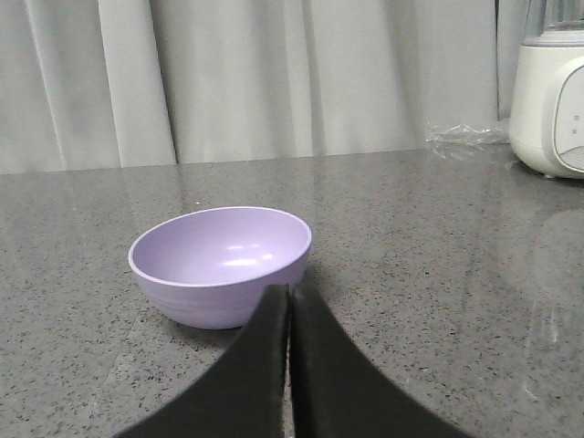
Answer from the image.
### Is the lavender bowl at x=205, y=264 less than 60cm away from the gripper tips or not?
yep

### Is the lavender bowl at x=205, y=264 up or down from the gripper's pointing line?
down

